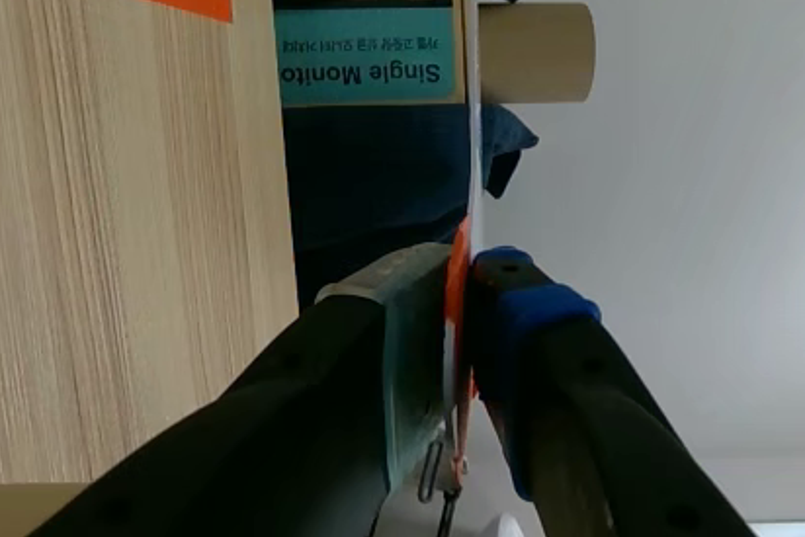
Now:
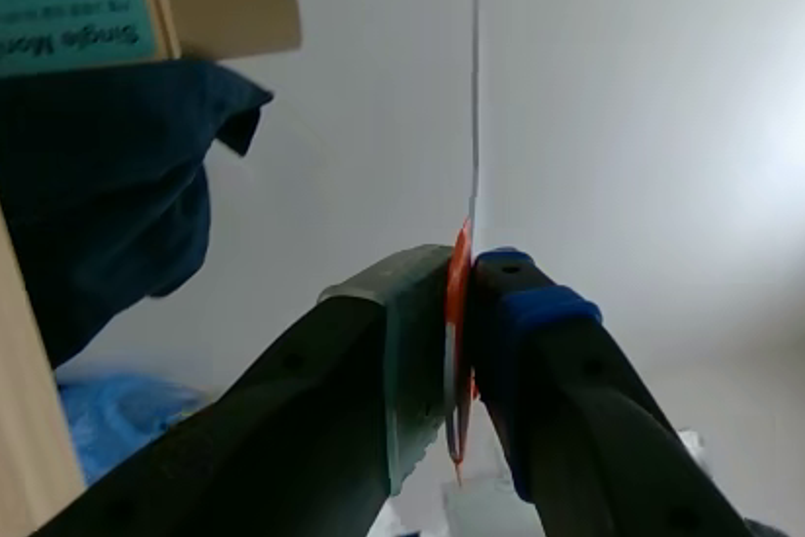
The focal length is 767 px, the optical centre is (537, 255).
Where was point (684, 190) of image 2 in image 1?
out of view
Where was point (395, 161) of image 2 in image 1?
[603, 201]
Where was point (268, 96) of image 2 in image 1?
[534, 140]
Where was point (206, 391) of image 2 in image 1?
hidden
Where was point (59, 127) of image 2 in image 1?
[355, 161]
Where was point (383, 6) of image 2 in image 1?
[629, 49]
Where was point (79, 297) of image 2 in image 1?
hidden
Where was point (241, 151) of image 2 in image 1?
[498, 193]
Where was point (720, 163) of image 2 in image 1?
out of view
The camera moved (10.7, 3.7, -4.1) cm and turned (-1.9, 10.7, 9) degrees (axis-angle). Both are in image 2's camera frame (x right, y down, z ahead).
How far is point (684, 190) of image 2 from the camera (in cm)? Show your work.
Same point in image 1: out of view, so can't triangulate
Estimated depth: about 170.5 cm
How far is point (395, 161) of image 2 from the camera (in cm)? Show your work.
Same point in image 1: (603, 201)
Lens distortion: small
With the camera's turn undone = (603, 201) rotated by (1.9, -10.7, -9) degrees = (449, 177)
Parallax in x = 449 - 395 = 54 px
Pixels from centre = 449 - 537 = -88 px
Depth = (focal length * move right - pixels from centre * move ahead) / parallax = (767 * 10.7 - (-88) * (-4.1)) / 54 = (8206.9 - 360.8) / 54 = 7846.1 / 54 = 145.3 cm
